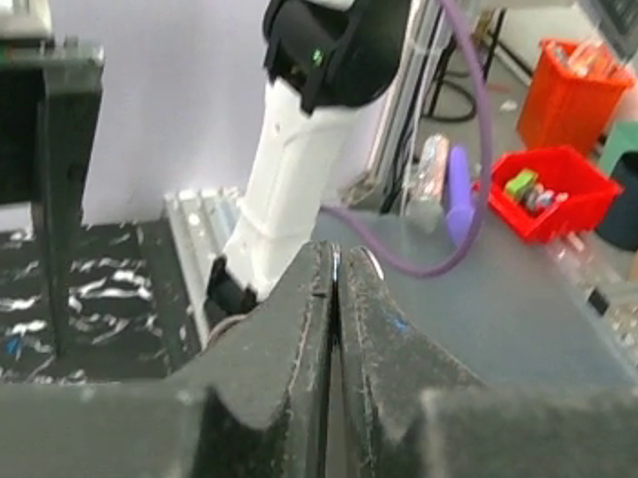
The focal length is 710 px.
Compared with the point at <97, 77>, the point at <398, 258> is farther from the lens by 655 millimeters.
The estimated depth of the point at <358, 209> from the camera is 1009 millimeters.
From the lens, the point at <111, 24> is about 740 millimeters away.
